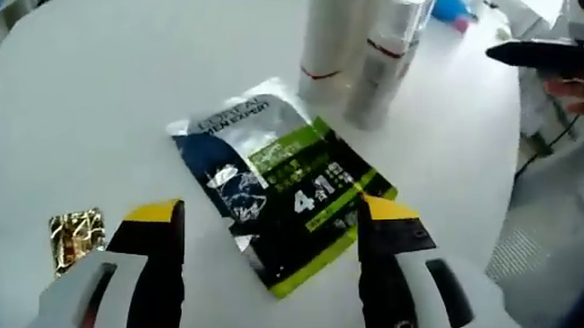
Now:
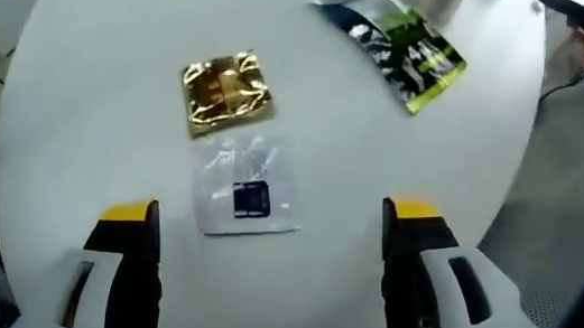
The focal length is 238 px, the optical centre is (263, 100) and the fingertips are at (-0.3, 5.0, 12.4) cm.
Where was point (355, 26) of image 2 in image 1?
[220, 168]
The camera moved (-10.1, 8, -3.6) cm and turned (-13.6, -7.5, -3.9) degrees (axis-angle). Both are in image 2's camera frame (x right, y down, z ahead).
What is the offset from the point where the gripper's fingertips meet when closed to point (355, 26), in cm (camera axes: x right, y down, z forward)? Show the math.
Same point in image 1: (220, 168)
Lens distortion: too large to triangulate
Depth by eye ~ 21.0 cm
Right of the camera ~ 9.0 cm
Down from the camera ~ -7.2 cm
From the fingertips = (right, down, depth) - fingertips = (9.0, -7.2, 21.0) - (-0.3, 5.0, 12.4) = (9.3, -12.2, 8.6) cm
If I closed now, would that point be between the fingertips? no
